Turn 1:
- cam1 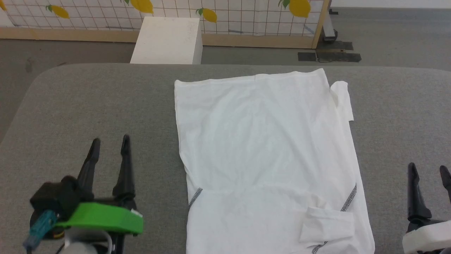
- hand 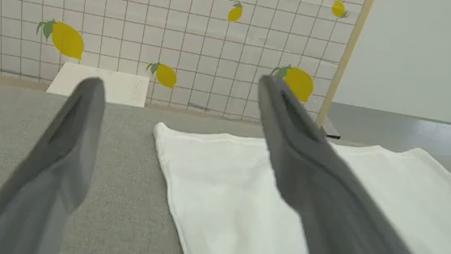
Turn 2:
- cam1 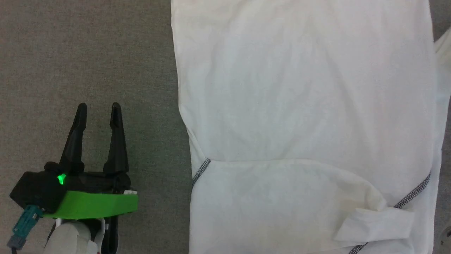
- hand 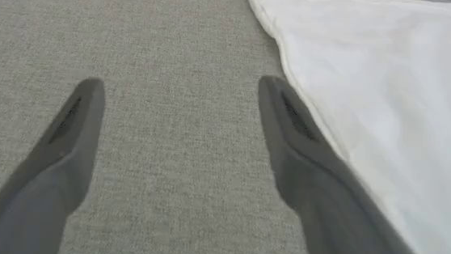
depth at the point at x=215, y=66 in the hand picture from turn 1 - 101.4 centimeters
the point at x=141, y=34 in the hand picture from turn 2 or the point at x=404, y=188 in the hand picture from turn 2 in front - The point at x=404, y=188 in the hand picture from turn 2
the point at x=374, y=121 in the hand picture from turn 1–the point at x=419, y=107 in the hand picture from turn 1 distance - 13.9 centimeters
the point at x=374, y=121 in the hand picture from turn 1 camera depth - 137.1 centimeters
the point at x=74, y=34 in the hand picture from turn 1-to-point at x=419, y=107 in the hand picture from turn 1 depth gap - 41.3 centimeters
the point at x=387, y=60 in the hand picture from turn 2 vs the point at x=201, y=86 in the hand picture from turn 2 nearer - The point at x=201, y=86 in the hand picture from turn 2
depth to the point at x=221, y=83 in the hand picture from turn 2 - 24.0 centimeters
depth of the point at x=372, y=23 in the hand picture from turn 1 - 115.7 centimeters
